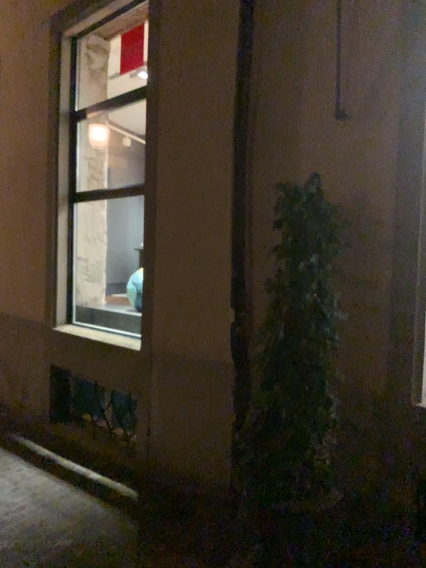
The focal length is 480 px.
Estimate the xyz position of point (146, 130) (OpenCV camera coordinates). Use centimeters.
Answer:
(-53, -120, 388)

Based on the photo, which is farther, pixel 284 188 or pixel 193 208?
pixel 193 208

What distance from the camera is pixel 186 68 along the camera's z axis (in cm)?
363

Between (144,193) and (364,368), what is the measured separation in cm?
222

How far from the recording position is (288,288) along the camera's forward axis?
259cm

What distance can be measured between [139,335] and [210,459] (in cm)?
113

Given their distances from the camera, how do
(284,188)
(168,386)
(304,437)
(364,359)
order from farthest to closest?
(168,386)
(364,359)
(284,188)
(304,437)

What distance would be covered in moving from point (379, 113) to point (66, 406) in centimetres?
393

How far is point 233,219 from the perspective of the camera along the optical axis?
3398 mm

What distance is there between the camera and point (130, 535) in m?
3.04

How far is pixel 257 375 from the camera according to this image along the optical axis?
264 cm

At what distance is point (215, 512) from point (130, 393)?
1.24 metres

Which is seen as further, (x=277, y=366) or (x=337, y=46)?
(x=337, y=46)

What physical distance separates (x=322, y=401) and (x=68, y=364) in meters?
3.05

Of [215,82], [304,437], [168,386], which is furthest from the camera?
[168,386]

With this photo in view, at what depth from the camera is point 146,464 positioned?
155 inches

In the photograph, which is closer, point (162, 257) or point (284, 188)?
point (284, 188)

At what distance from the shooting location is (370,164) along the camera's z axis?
2.76 metres

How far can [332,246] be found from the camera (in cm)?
255

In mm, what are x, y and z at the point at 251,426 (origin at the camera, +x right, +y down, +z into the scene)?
(213, 816, 2627)

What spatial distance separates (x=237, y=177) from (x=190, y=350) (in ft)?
4.35

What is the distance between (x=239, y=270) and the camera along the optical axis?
3.38 metres

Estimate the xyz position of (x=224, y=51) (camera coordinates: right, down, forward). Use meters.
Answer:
(0.09, -1.62, 3.40)
